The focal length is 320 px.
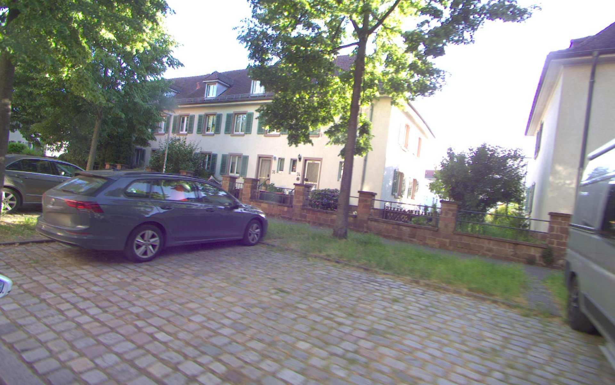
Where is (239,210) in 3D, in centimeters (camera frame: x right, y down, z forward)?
(-153, 21, 694)

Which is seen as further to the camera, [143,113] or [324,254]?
[143,113]

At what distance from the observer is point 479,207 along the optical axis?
12974 millimetres

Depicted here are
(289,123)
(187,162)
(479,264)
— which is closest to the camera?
(479,264)

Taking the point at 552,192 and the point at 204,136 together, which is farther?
the point at 204,136

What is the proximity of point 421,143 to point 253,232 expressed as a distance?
17203 mm

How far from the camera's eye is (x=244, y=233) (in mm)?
7247

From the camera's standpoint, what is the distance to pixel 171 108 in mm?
20347

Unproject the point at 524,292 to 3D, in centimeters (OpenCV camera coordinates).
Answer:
(384, 157, 564)

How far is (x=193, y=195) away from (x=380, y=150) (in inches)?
459

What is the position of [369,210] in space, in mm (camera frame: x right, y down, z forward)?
(2307, 361, 11953)

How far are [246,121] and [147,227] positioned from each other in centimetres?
1651

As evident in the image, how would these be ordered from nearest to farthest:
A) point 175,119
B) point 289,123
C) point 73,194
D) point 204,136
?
point 73,194
point 289,123
point 204,136
point 175,119

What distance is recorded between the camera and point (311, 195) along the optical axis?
658 inches

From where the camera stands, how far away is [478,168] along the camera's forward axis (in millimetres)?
11919

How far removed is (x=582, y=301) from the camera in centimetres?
418

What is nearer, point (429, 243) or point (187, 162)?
point (429, 243)

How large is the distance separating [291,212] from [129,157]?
1612 cm

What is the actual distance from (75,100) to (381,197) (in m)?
16.3

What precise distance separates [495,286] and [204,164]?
22984 millimetres

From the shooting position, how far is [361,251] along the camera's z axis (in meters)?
7.70

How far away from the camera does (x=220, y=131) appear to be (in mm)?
21999

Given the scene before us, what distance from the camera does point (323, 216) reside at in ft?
42.5
